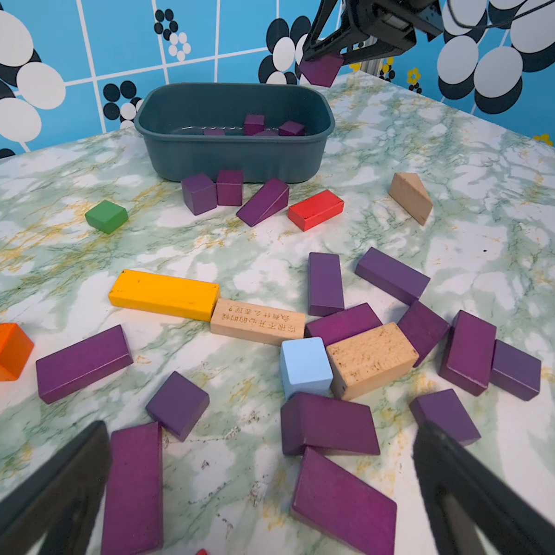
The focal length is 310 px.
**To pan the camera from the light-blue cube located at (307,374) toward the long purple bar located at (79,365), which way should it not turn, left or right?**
Right

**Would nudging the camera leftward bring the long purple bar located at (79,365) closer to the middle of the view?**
Yes

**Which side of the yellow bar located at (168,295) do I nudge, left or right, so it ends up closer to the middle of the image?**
Left

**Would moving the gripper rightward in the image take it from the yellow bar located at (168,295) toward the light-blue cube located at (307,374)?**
Yes

